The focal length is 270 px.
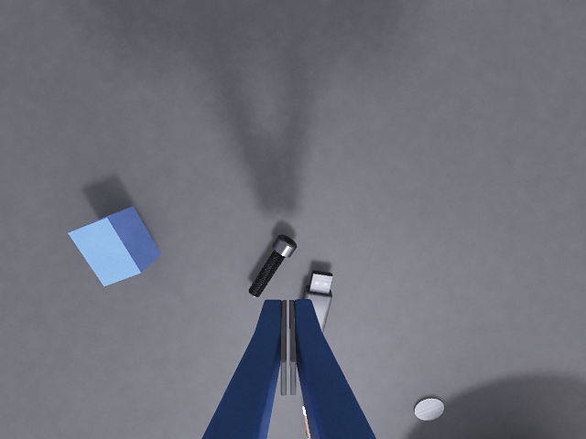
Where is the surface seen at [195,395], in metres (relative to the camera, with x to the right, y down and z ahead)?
(-0.070, 0.126, 0.193)

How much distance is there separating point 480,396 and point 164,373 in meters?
0.227

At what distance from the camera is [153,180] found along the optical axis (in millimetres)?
147

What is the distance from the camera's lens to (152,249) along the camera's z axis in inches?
6.05

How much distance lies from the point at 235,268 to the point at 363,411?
146mm

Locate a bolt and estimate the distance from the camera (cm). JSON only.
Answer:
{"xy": [273, 263], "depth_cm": 15.1}

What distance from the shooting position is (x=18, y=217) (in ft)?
0.498

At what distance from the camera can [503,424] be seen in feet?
0.672

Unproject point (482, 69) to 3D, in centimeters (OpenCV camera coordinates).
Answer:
(9.3, -7.4, 13.2)

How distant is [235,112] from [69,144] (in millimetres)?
89

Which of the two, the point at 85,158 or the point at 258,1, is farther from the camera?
the point at 85,158

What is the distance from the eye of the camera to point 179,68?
0.130 m

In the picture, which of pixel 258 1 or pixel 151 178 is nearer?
pixel 258 1

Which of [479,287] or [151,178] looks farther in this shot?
[479,287]

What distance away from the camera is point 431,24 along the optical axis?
0.126 m

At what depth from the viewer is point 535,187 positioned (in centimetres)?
15.0

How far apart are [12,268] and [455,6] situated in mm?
277

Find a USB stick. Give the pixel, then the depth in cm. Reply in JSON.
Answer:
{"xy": [320, 294], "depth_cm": 15.8}

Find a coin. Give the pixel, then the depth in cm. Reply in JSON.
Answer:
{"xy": [428, 408], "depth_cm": 19.6}

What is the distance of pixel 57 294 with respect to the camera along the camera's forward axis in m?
0.167

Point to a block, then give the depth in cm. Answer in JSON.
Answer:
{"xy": [116, 246], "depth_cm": 13.4}
